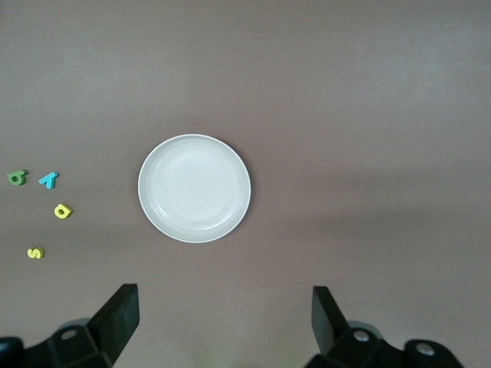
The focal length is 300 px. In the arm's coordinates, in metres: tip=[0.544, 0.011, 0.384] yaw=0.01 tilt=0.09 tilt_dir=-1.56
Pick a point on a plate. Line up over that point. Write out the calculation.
Plate: at (193, 179)
Spot straight below the gripper: (239, 176)
Error right in the image ≈ -0.083 m
Error up in the image ≈ -0.006 m
Image right, in the arm's axes = (cos(yaw), sin(yaw)) = (cos(0.01), sin(0.01)) = (1.000, 0.010)
Image up, in the arm's axes = (-sin(yaw), cos(yaw)) = (-0.010, 1.000)
Move = error right × image right + error up × image up = -0.083 × (1.000, 0.010) + (-0.006) × (-0.010, 1.000) = (-0.083, -0.007) m
Target = tip + move = (0.544, 0.011) + (-0.083, -0.007) = (0.461, 0.004) m
Length of the move = √((-0.083)² + (-0.007)²) = 0.083 m
Lined up before the move (within 0.02 m)? 0.083 ≥ 0.02, so no
